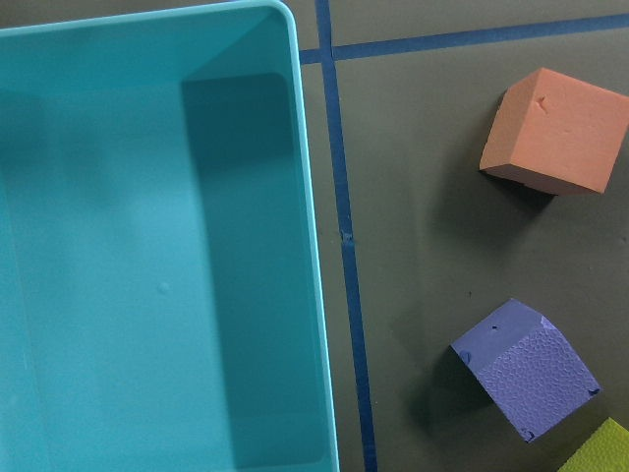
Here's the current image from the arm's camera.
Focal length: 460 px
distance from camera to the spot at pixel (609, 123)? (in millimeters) 280 mm.
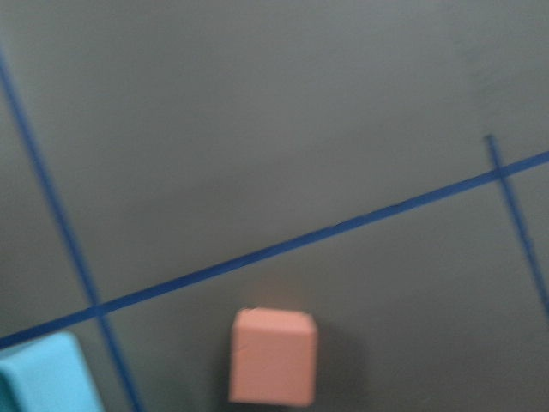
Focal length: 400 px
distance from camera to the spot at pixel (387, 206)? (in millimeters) 366 mm.
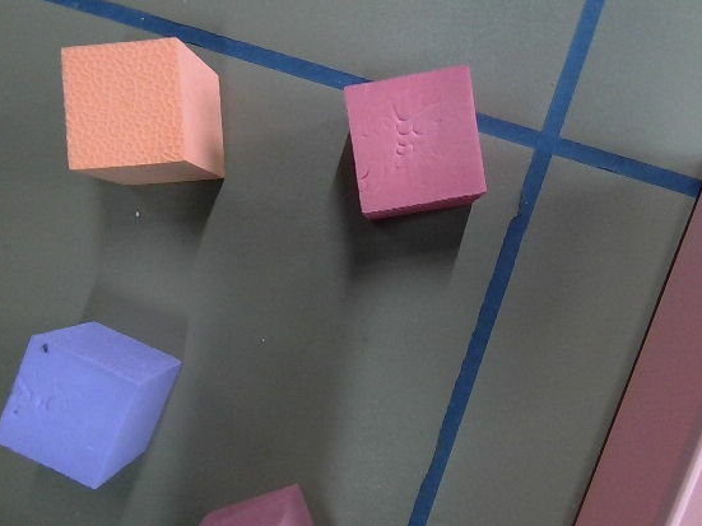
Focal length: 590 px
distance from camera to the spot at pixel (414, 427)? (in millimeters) 339 mm.
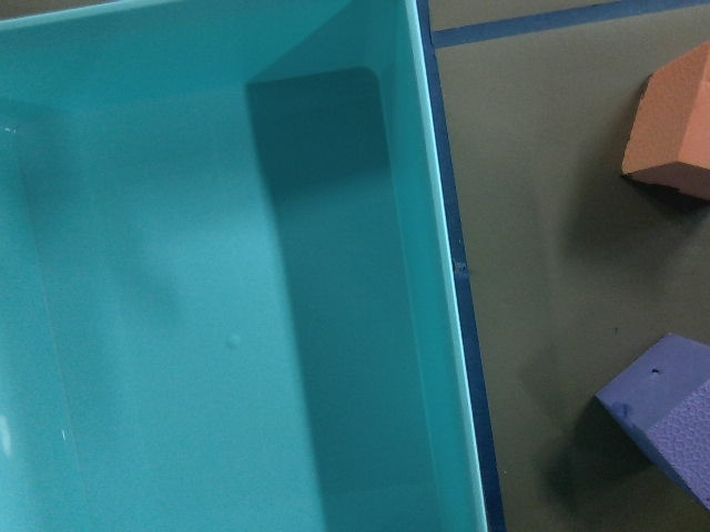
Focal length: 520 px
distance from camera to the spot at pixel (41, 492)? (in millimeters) 304 mm.
